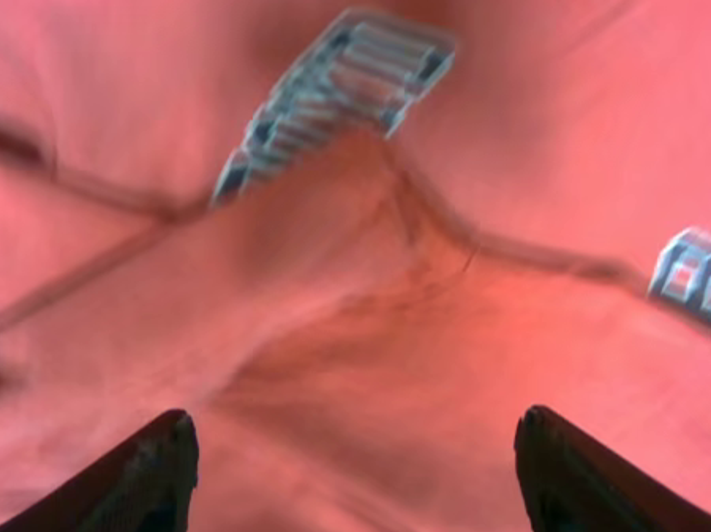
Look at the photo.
gripper advance needed to reach the red fabric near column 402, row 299 - 10 centimetres
sideways move to the red fabric - right 2 centimetres
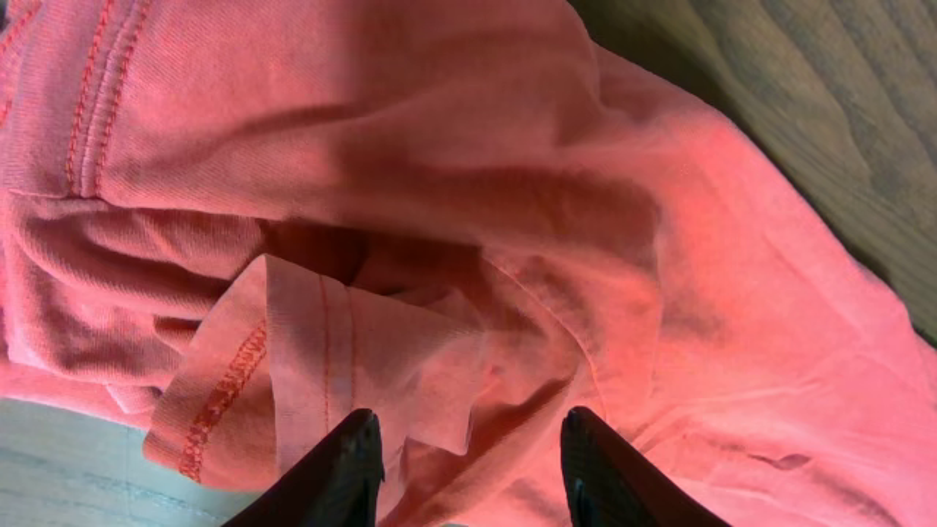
gripper advance needed to reach the cloth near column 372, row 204 - 6 centimetres
sideways move to the cloth - left 3 centimetres
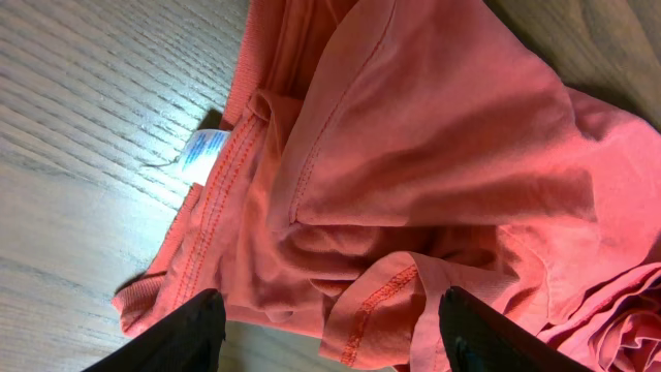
gripper advance needed to reach the cloth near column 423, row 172 - 6 centimetres
sideways move to the cloth - right 4 centimetres
